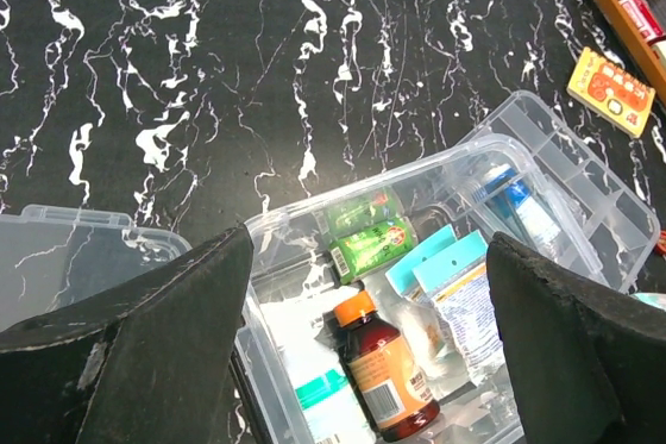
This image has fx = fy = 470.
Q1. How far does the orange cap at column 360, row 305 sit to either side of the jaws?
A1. Left: 0.7 cm

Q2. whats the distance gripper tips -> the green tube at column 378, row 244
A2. About 22.0 cm

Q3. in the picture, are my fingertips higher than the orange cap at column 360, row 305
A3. Yes

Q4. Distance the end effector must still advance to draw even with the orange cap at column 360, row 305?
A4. About 6.7 cm

